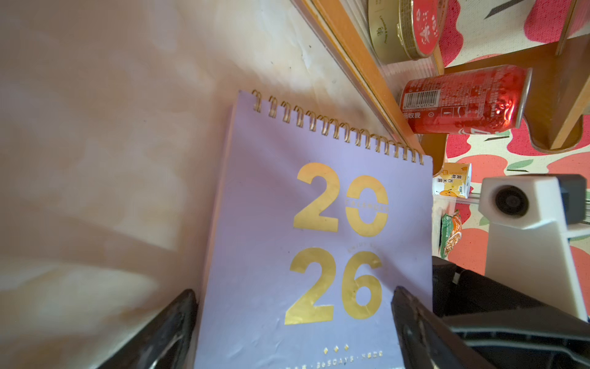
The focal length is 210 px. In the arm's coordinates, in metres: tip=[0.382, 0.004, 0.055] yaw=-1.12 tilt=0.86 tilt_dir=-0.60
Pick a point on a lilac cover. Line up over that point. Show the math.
Lilac cover: pixel (253, 287)
Where the gripper would land: (275, 287)
Gap right in the image ≈ -0.009 m
Gap up in the image ≈ 0.001 m
Image right, in the arm's axes = (cos(yaw), sin(yaw)) = (cos(-1.12), sin(-1.12)) = (0.436, -0.900)
Image up, in the arm's axes = (-sin(yaw), cos(yaw)) = (0.900, 0.436)
Move = gap right * image right + gap up * image up = -0.009 * (0.436, -0.900) + 0.001 * (0.900, 0.436) = (-0.003, 0.009) m
Target = tip + move = (0.382, 0.004) + (-0.003, 0.009) = (0.379, 0.013) m
Distance to move = sqrt((-0.003)^2 + 0.009^2) = 0.009 m
Already lined up (within 0.02 m)? 0.009 < 0.02, so yes
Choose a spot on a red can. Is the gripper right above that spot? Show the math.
Red can: pixel (472, 101)
Where the gripper would land: (275, 287)
Gap right in the image ≈ 0.222 m
Gap up in the image ≈ 0.116 m
Image right, in the arm's axes = (cos(yaw), sin(yaw)) = (cos(-1.12), sin(-1.12)) = (0.436, -0.900)
Image up, in the arm's axes = (-sin(yaw), cos(yaw)) = (0.900, 0.436)
Move = gap right * image right + gap up * image up = 0.222 * (0.436, -0.900) + 0.116 * (0.900, 0.436) = (0.201, -0.149) m
Target = tip + move = (0.382, 0.004) + (0.201, -0.149) = (0.583, -0.145) m
Distance to move = sqrt(0.201^2 + (-0.149)^2) = 0.250 m
Lined up (within 0.02 m)? 0.250 >= 0.02, so no
